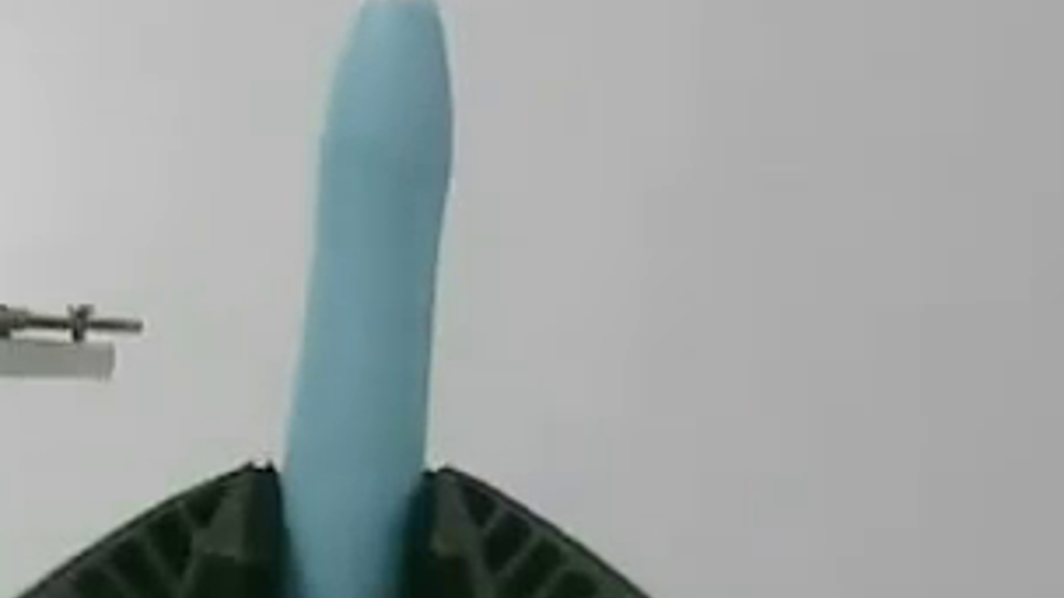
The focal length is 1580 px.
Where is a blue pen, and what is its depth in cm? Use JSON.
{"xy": [365, 264], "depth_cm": 12.9}
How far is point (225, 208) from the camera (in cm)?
57.3
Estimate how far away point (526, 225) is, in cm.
51.5
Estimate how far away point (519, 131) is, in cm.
52.0
